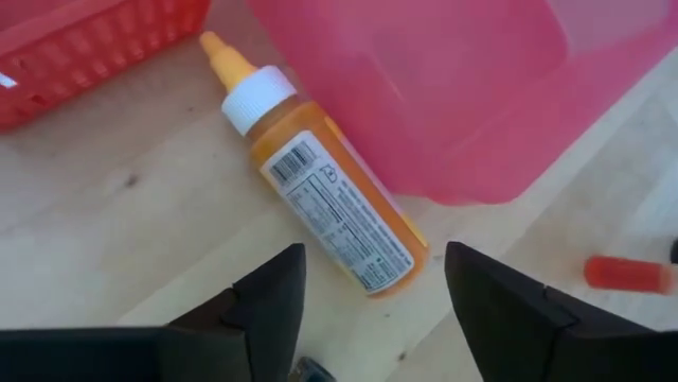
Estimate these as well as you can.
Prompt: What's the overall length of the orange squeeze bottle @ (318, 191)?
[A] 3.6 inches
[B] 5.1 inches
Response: [B]

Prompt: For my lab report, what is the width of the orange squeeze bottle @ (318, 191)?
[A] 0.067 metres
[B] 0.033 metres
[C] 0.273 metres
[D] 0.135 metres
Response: [B]

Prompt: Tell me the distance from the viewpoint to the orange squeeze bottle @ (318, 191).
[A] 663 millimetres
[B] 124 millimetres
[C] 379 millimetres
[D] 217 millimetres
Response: [B]

